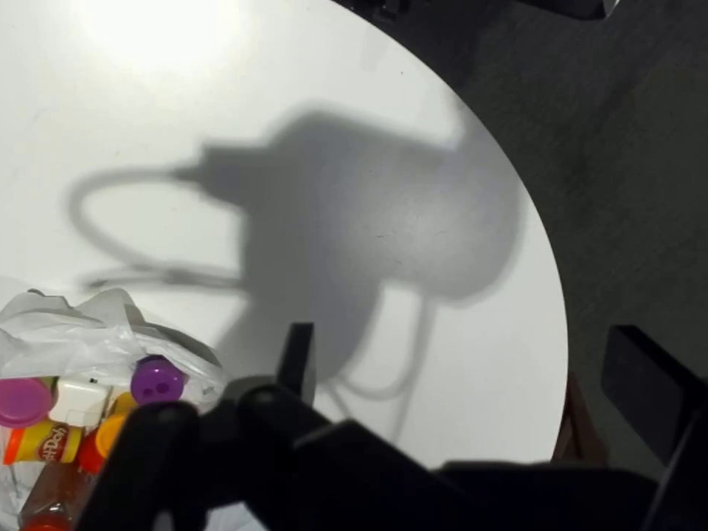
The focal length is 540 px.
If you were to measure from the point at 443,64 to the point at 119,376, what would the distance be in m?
1.165

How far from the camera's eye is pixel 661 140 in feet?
5.237

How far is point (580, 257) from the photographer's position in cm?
167.1

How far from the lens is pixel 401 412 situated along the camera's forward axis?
62.6 centimetres

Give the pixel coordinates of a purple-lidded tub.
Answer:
[158,380]

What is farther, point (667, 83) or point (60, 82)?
point (667, 83)

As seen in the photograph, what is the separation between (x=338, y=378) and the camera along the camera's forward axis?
23.27 inches

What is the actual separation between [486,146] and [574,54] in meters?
1.119

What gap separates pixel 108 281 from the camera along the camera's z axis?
500 millimetres

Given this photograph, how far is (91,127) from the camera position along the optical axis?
0.455m

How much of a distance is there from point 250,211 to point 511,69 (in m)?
1.159

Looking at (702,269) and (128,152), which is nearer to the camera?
(128,152)

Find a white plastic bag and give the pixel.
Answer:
(58, 358)

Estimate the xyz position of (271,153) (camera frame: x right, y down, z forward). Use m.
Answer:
(-0.075, -0.103, 0.497)

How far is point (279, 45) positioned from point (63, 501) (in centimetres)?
43.9

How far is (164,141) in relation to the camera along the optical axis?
0.472m

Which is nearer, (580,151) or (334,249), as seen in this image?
(334,249)

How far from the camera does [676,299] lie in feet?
5.928

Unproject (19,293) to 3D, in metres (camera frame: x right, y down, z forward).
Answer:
(-0.281, 0.024, 0.459)

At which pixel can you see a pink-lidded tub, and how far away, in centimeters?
(18, 403), 46.2 centimeters
